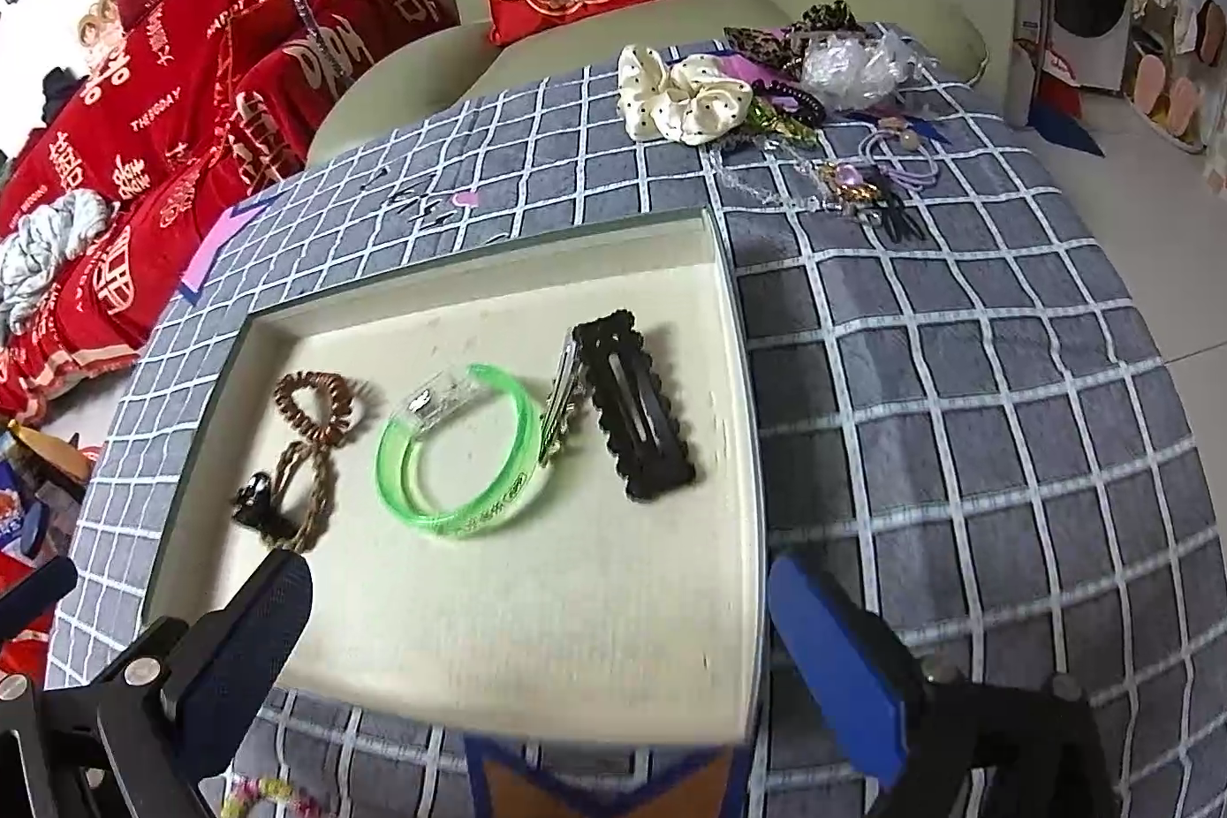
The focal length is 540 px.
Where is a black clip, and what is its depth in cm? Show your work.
Location: (633, 412)
Edge pixels: (600, 417), (662, 395)
Apparent size = √((662 - 600)² + (417 - 395)²) = 66 px
True size ≈ 2.6 cm
Distance = focal length × true size / apparent size = 540 × 2.6 / 66 = 21.3 cm
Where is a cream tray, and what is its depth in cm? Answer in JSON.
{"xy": [604, 616], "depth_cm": 18.1}
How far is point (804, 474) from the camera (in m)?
0.181
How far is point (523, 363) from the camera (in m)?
0.254
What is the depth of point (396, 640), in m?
0.202
